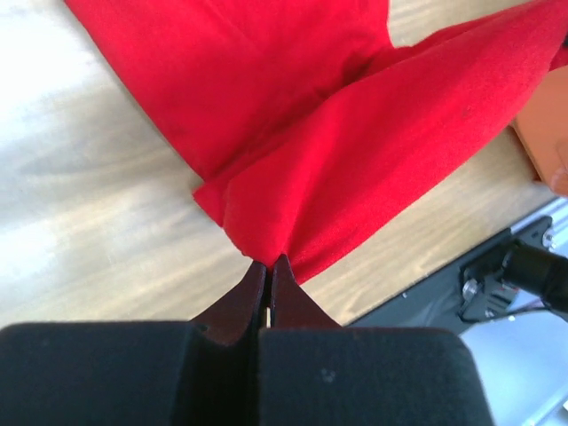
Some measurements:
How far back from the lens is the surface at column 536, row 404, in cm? 73
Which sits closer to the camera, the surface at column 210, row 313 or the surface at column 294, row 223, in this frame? surface at column 210, row 313
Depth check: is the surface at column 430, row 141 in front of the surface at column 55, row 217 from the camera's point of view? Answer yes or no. yes
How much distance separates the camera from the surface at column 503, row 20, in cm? 14
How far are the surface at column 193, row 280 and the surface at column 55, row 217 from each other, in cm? 11
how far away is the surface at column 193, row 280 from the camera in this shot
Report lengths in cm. 28
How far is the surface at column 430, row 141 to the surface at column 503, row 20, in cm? 6
